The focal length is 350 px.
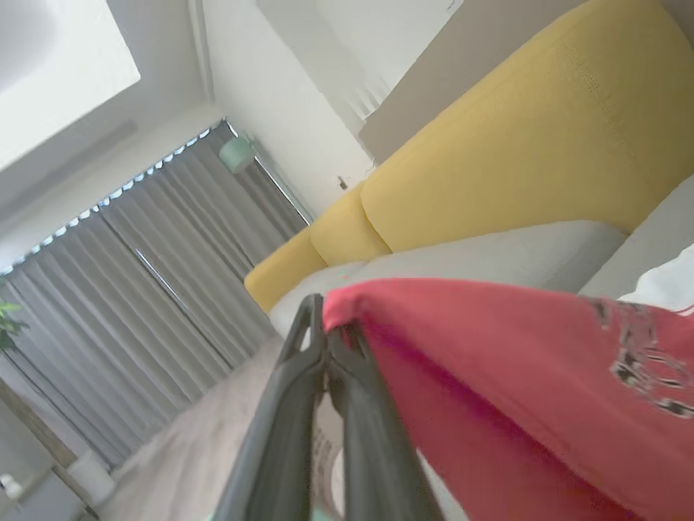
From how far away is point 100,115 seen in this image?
276.8 cm

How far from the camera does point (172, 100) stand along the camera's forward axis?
327.3 cm

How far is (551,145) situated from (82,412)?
13.351 ft

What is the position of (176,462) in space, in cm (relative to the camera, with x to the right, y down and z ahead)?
(-109.6, 130.1, 212.3)

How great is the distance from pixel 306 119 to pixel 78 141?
2089 mm

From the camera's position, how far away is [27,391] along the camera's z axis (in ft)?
9.33

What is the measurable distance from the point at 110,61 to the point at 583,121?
307.9 cm

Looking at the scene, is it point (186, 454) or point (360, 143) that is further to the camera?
point (186, 454)

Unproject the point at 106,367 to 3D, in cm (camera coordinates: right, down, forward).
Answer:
(-228.6, 101.5, 314.5)

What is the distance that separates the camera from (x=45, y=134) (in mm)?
2419

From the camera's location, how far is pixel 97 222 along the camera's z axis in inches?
126.79

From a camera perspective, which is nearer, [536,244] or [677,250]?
[677,250]

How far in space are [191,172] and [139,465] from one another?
2.71 meters

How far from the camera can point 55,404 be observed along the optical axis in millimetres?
2988

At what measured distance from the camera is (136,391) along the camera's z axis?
125.98 inches

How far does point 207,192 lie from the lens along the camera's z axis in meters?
3.55

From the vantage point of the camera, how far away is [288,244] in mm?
2878

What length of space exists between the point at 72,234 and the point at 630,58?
13.050 feet

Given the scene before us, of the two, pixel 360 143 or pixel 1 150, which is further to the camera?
pixel 1 150

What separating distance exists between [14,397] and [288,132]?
290.4 cm

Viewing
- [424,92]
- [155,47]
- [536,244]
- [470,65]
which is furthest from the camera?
[155,47]

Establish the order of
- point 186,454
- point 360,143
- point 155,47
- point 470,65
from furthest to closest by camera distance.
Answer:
point 155,47, point 186,454, point 360,143, point 470,65

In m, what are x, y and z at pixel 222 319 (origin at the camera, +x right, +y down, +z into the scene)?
(-1.262, 0.598, 3.488)
